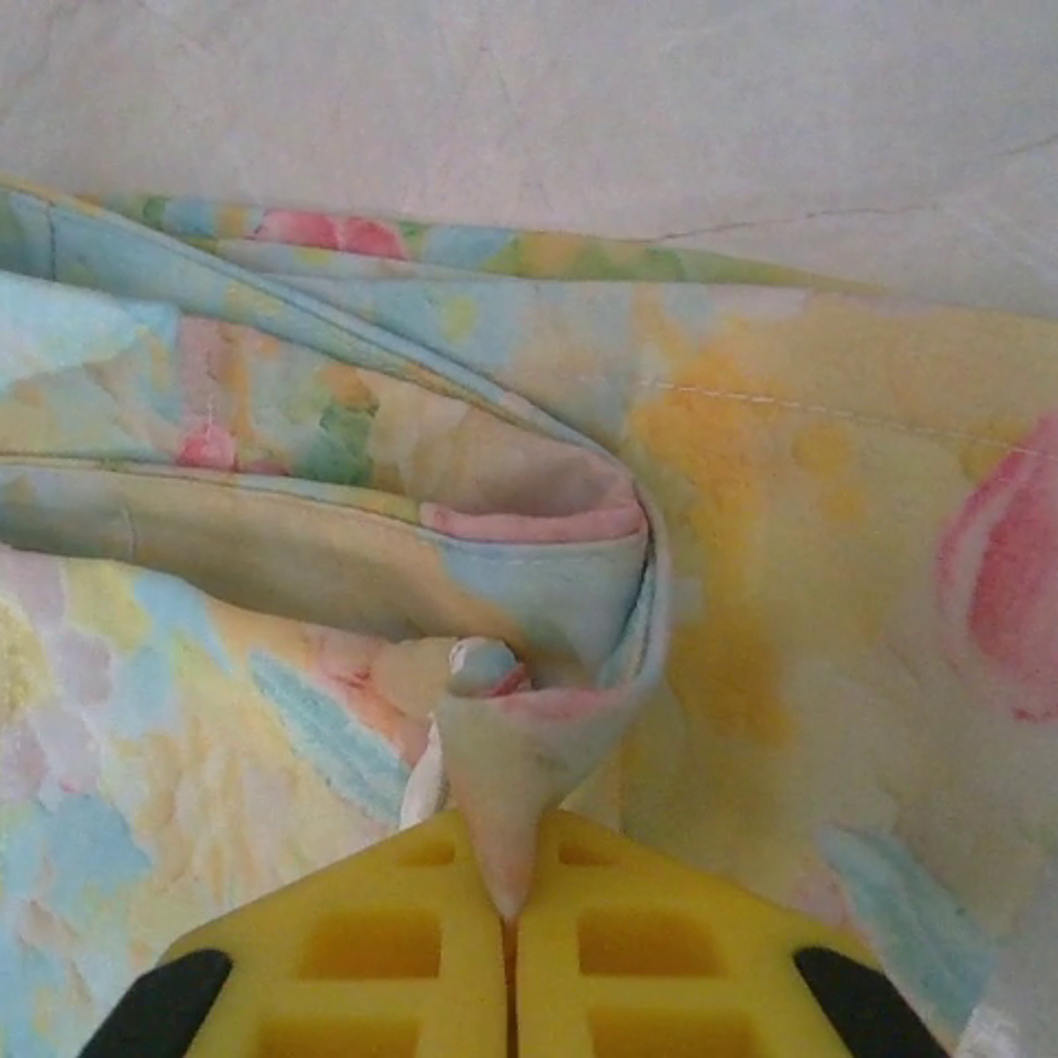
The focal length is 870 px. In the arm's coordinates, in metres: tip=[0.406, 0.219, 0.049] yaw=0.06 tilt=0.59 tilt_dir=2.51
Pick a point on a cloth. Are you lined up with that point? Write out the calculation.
Cloth: pixel (203, 505)
Where the gripper would land: (567, 803)
Offset right in the picture ≈ -0.058 m
Offset up in the picture ≈ 0.036 m
Picture right, in the arm's axes = (cos(yaw), sin(yaw)) = (cos(0.06), sin(0.06)) = (0.998, 0.060)
Picture up, in the arm's axes = (-sin(yaw), cos(yaw)) = (-0.060, 0.998)
Move = offset right × picture right + offset up × picture up = -0.058 × (0.998, 0.060) + 0.036 × (-0.060, 0.998) = (-0.060, 0.032) m
Goal = tip + move = (0.406, 0.219) + (-0.060, 0.032) = (0.346, 0.251) m
Length of the move = √((-0.060)² + 0.032²) = 0.068 m
Lined up (within 0.02 m)? 0.068 ≥ 0.02, so no
